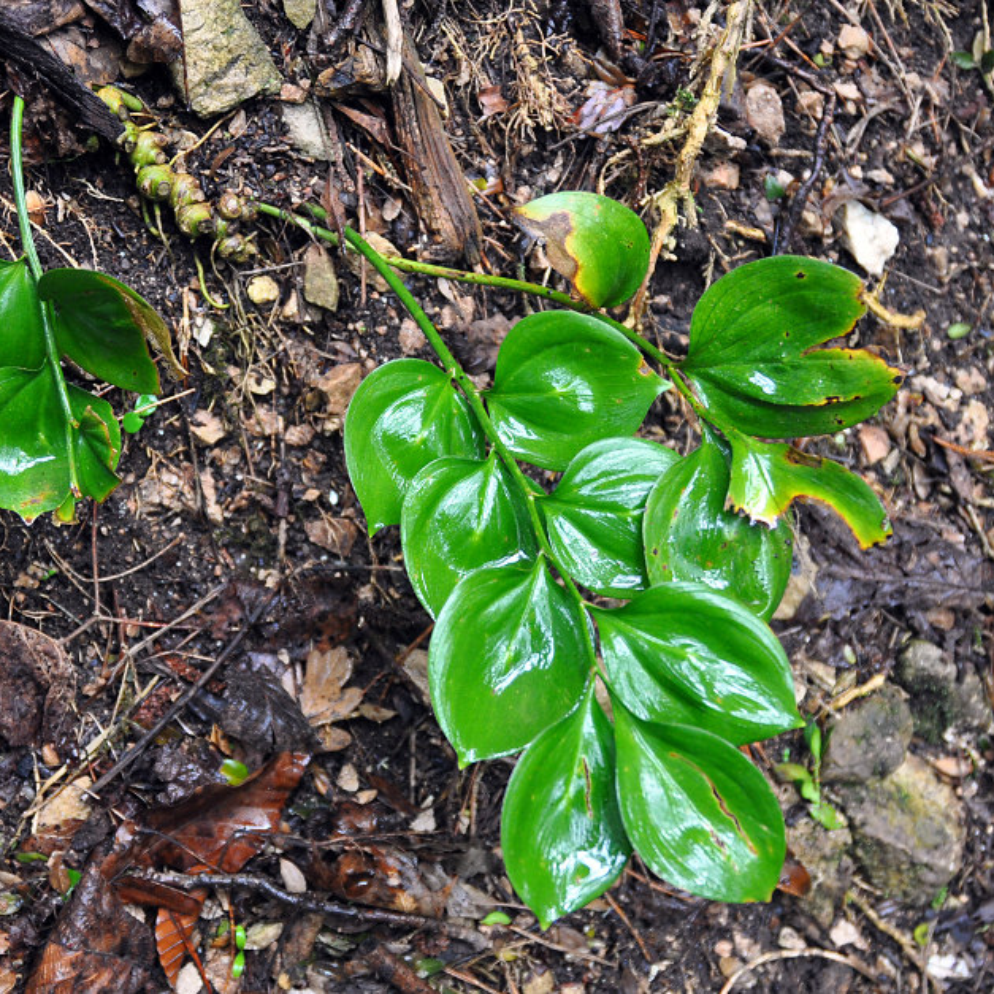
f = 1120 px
The plant stem near (471, 278) and the glossy green leaf near (565, 815): which of them is farther from the lens?
[A] the plant stem
[B] the glossy green leaf
[A]
Give me the width of the green plant near (622, 549), please.
[A] 16.4 cm
[B] 9.4 cm
[A]
Checking: how far is the green stem near (37, 275) from my camera right now?
[A] 18.0 cm
[B] 25.8 cm
[C] 37.1 cm
[C]
Which object is longer along its longest side, the glossy green leaf near (565, 815) or the green stem near (37, 275)?
[A] the glossy green leaf
[B] the green stem
[B]
